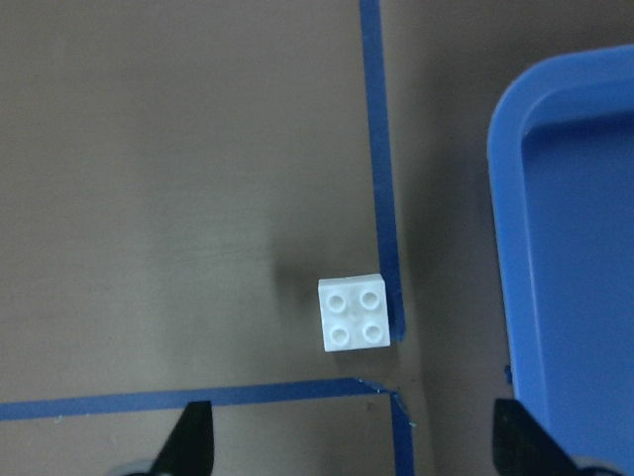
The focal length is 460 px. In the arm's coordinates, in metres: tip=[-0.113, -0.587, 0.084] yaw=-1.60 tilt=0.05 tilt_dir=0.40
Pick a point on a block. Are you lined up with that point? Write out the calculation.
Block: pixel (353, 306)
Going straight down, the gripper lands at: (349, 352)
Offset right in the image ≈ 0.001 m
Offset up in the image ≈ 0.022 m
Image right, in the arm's axes = (cos(yaw), sin(yaw)) = (cos(-1.60), sin(-1.60)) = (-0.029, -1.000)
Image up, in the arm's axes = (-sin(yaw), cos(yaw)) = (1.000, -0.029)
Move = offset right · image right + offset up · image up = 0.001 · (-0.029, -1.000) + 0.022 · (1.000, -0.029) = (0.022, -0.002) m
New position = tip + move = (-0.113, -0.587) + (0.022, -0.002) = (-0.091, -0.589) m
Length of the move = √(0.022² + (-0.002)²) = 0.022 m
Lined up (within 0.02 m)? 0.022 ≥ 0.02, so no
